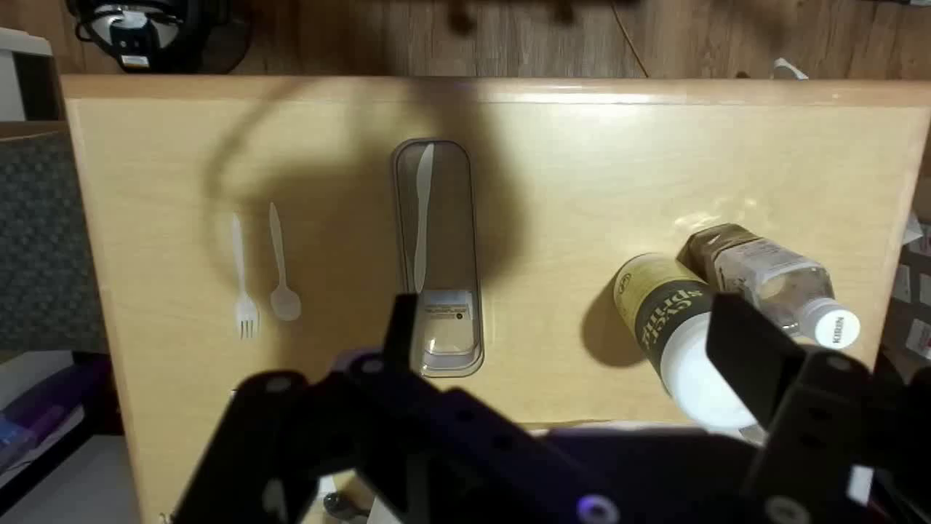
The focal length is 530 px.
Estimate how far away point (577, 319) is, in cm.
60.4
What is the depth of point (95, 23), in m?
1.037
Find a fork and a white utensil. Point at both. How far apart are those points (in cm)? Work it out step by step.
Fork: at (247, 311), depth ≈ 62.4 cm
White utensil: at (286, 300), depth ≈ 61.6 cm
Offset in the image plane ≈ 4.9 cm
Depth offset = 62.4 - 61.6 = 0.8 cm
Total distance = √(offset in the image plane² + depth offset²) = √(4.9² + 0.8²) = 5.0 cm
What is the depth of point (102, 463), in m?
1.322
